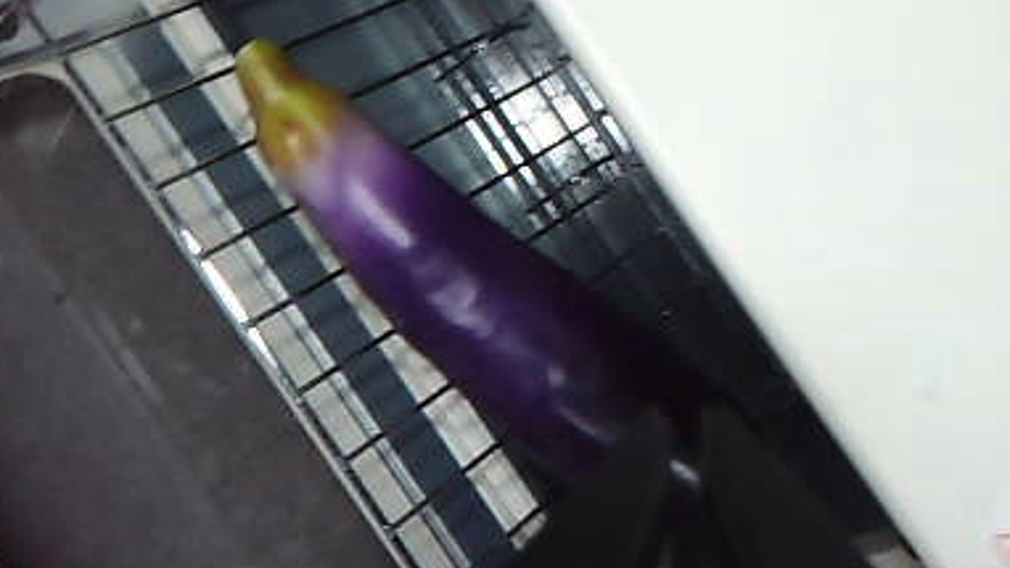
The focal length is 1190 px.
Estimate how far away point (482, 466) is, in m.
0.386
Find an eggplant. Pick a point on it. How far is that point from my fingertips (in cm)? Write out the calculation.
Where the fingertips would meet: at (688, 446), depth ≈ 12.3 cm
Eggplant: at (532, 347), depth ≈ 31.3 cm
Forward = object depth − fingertip depth = 31.3 − 12.3 = 19.0 cm
Right of the fingertips ≈ -4.0 cm
Down from the fingertips ≈ 2.0 cm
Straight-line distance = √(forward² + right² + down²) = √(19.0² + (-4.0)² + 2.0²) = 19.5 cm
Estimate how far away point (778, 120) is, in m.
0.299
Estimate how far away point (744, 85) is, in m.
0.297
